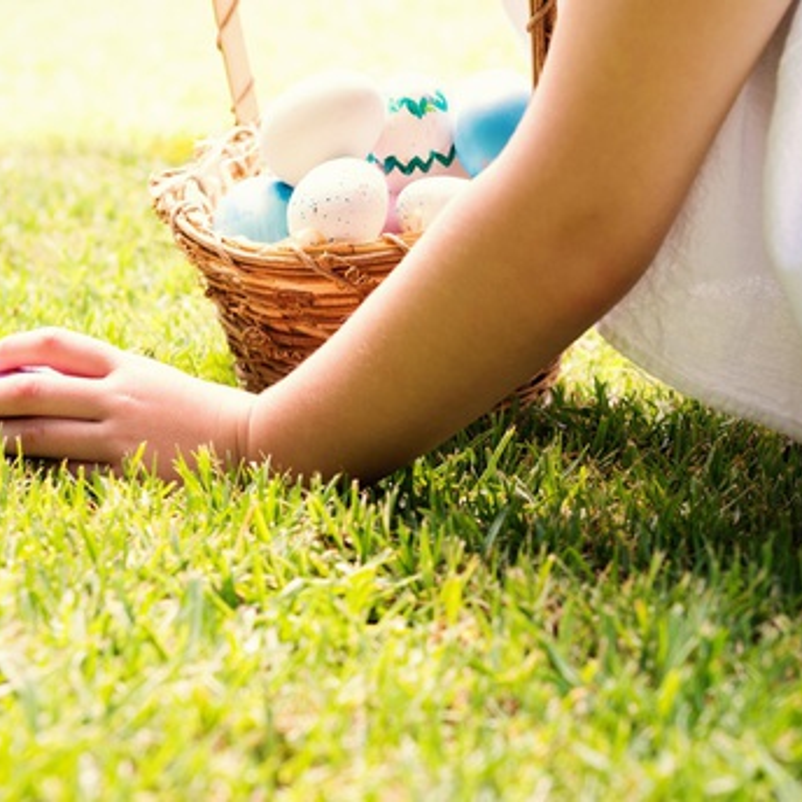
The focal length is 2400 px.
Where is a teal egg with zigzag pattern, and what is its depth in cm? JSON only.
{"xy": [416, 131], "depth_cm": 105.7}
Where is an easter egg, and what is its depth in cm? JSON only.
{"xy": [320, 122], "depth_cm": 101.6}
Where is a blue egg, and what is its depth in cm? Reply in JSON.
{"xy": [488, 117], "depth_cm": 102.0}
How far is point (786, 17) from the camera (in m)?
0.794
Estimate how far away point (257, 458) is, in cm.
87.1
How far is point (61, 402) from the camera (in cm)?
89.5
